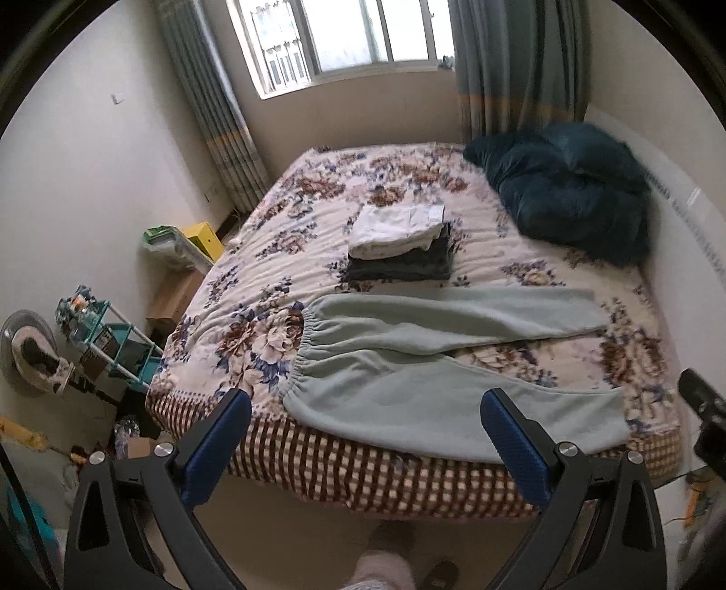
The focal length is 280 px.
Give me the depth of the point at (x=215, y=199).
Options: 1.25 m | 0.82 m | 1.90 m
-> 1.90 m
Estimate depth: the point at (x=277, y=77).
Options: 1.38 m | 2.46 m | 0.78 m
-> 1.38 m
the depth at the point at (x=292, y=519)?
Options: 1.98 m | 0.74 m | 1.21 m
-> 0.74 m
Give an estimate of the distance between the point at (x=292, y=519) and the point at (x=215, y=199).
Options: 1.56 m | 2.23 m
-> 2.23 m
